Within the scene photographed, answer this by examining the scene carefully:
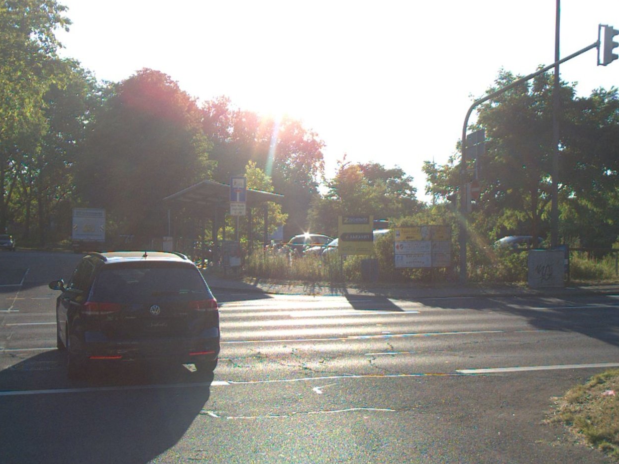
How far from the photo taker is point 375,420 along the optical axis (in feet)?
24.5

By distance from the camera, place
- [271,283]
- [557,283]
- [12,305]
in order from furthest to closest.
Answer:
[271,283], [557,283], [12,305]

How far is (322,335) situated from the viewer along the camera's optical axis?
14543 mm

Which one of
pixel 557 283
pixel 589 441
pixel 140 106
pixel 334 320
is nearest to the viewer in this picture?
pixel 589 441

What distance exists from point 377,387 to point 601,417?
2.79 m

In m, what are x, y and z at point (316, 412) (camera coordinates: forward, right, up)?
(7.92, 0.07, -1.68)

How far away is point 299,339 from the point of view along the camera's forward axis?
1407 centimetres

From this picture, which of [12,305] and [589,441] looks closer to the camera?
[589,441]

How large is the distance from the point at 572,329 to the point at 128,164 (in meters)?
51.4

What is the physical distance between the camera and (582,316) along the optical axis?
18.1 metres

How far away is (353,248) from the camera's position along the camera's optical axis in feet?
89.2

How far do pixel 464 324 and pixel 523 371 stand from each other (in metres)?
5.96

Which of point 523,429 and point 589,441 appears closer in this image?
point 589,441

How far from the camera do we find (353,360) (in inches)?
453

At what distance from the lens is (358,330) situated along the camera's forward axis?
1533 centimetres

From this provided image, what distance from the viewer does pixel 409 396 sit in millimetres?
8579

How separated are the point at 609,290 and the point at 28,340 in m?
18.0

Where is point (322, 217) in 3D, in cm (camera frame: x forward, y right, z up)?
(7873, 122, 136)

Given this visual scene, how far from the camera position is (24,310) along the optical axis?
65.9 feet

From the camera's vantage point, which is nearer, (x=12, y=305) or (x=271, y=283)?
(x=12, y=305)

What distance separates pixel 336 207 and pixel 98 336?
229ft

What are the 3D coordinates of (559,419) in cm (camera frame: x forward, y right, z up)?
(749, 230, -164)

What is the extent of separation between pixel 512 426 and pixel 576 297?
17.6 metres
